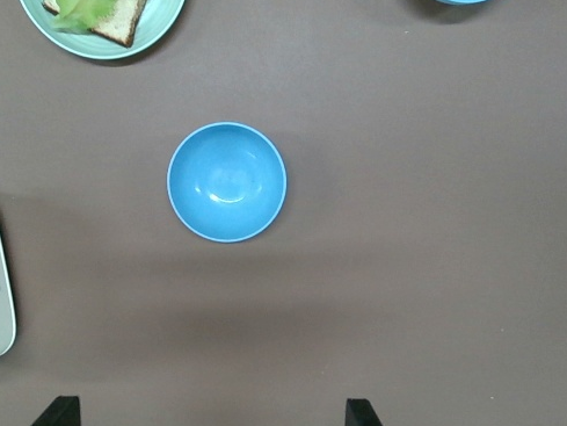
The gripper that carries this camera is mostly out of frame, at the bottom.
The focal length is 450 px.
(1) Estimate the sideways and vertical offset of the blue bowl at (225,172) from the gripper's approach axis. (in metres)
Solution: Move the gripper 0.012m left and 0.108m up.
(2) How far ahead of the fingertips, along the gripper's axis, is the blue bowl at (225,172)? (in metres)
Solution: 0.389m from the fingertips.
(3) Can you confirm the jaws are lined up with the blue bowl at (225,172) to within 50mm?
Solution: No.
